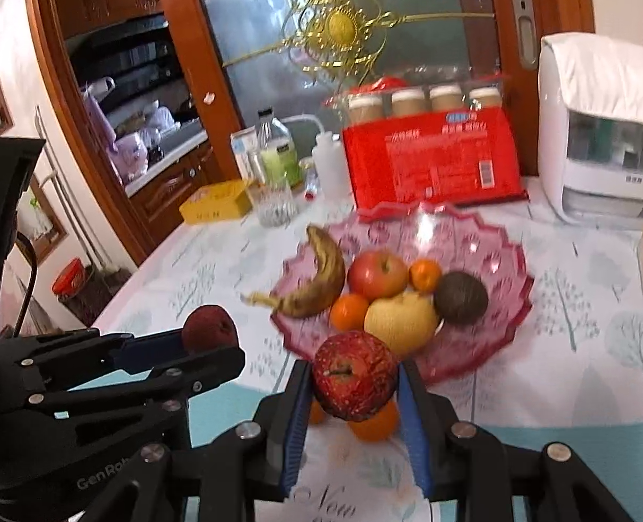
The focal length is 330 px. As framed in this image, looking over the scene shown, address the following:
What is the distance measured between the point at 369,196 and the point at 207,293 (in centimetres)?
30.5

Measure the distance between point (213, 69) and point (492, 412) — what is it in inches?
33.12

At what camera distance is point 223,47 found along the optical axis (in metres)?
0.62

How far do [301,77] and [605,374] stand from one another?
753 millimetres

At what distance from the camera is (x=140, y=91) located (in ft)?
5.68

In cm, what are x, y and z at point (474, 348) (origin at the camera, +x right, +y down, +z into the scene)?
(13.6, 7.8, 26.0)

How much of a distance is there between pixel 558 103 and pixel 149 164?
5.458 ft

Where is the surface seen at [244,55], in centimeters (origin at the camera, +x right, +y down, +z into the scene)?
(-19.0, -47.8, 62.9)

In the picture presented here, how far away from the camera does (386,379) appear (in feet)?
0.34

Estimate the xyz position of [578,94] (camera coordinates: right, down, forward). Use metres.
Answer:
(0.302, -0.214, 0.262)

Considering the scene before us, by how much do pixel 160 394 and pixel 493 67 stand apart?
2.221 feet

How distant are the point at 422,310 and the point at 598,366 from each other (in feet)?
0.69

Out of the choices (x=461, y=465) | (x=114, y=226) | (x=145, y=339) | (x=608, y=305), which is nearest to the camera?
(x=461, y=465)

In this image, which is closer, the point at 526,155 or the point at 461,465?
the point at 461,465

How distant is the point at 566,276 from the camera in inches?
13.06

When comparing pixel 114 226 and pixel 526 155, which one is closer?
pixel 526 155

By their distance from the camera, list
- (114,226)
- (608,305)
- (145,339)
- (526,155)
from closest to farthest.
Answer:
1. (145,339)
2. (608,305)
3. (526,155)
4. (114,226)

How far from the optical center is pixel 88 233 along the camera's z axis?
1.32 metres

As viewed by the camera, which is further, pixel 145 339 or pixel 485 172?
pixel 485 172

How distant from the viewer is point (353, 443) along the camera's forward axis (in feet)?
0.87

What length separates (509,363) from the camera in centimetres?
27.6

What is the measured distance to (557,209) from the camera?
40.4cm

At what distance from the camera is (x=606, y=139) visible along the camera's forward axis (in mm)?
294
